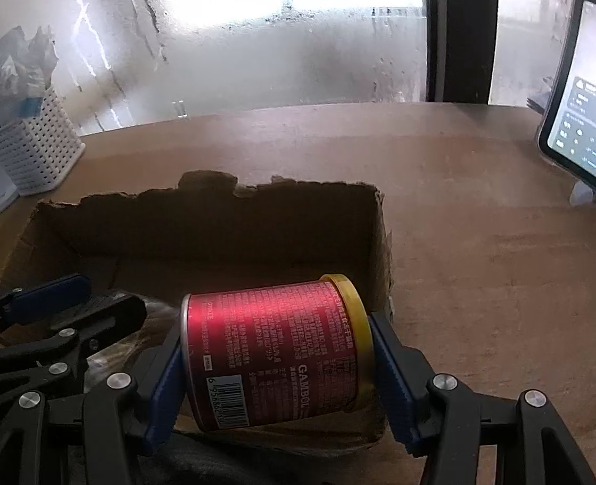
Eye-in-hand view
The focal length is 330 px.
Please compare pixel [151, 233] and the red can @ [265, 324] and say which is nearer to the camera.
the red can @ [265, 324]
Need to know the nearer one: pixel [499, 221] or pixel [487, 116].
pixel [499, 221]
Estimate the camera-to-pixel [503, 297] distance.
0.179 meters
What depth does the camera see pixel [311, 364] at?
0.095 meters
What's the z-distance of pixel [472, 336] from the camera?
0.169 meters
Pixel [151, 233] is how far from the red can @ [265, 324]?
0.142 meters
